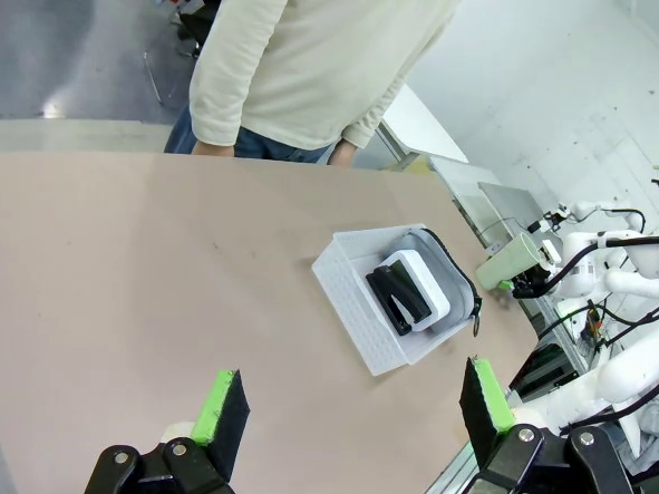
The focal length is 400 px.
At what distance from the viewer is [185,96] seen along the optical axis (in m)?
2.115

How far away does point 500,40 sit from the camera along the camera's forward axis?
230.5cm

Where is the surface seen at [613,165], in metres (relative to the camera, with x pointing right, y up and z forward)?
(2.152, 0.619, 2.488)

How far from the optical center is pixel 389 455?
0.491 m

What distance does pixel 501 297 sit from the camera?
1027 millimetres

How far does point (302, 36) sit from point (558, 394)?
1.002m

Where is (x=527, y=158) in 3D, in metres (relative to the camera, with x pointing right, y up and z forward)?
(1.592, 0.707, 2.928)

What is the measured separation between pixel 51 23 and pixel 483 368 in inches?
108.16

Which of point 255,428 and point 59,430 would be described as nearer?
point 59,430

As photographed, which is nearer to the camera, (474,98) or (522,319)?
(522,319)

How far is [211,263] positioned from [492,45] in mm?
2588

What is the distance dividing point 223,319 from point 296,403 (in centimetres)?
13.3

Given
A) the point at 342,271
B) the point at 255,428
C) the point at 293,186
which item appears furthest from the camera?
the point at 293,186

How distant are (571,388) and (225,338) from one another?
2.853 ft

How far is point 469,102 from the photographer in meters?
2.803

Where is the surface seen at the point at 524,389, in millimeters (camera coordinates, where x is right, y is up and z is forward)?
(1325, -961, 2405)

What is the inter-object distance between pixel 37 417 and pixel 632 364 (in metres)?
1.073

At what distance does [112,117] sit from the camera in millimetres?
1678

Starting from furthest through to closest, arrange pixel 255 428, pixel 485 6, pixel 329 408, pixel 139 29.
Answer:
pixel 139 29 > pixel 485 6 > pixel 329 408 > pixel 255 428

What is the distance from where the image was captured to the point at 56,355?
312 millimetres

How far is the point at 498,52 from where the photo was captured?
2399 millimetres

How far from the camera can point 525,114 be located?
111.83 inches

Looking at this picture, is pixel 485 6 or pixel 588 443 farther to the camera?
pixel 485 6
